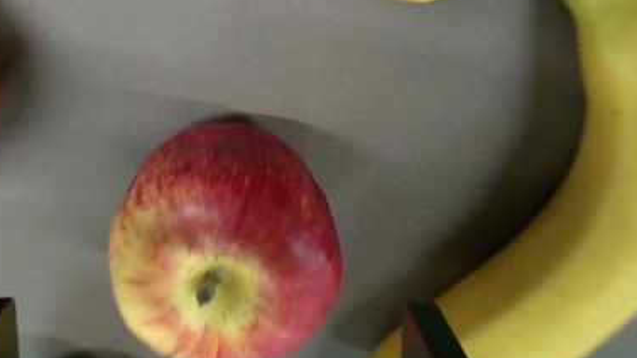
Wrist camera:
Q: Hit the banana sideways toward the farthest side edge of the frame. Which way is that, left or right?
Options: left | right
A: left
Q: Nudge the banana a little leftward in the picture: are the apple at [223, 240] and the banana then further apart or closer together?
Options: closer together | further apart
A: closer together
